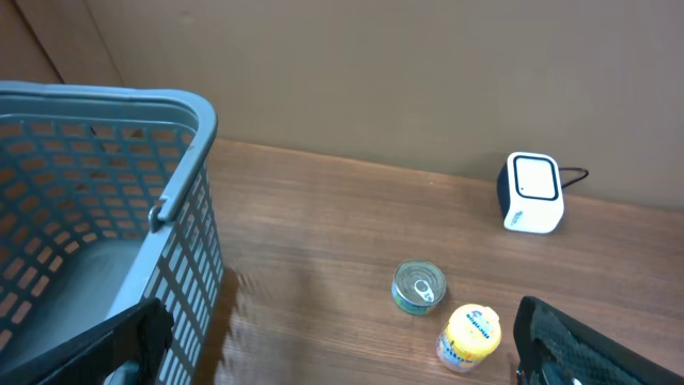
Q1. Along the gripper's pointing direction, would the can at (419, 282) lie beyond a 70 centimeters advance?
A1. nope

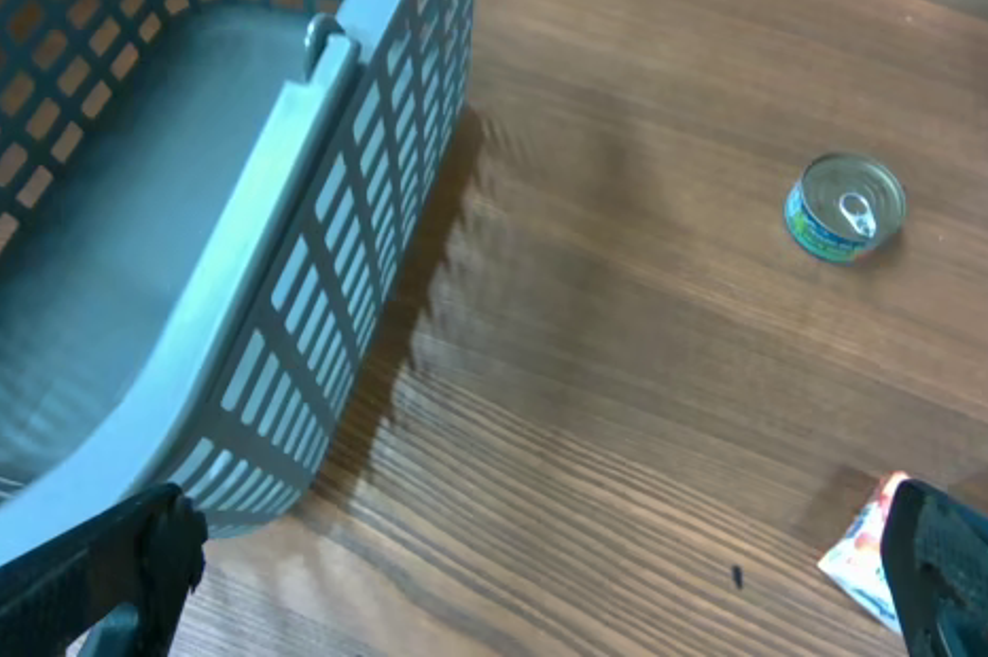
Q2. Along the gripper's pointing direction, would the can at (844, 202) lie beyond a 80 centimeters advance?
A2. nope

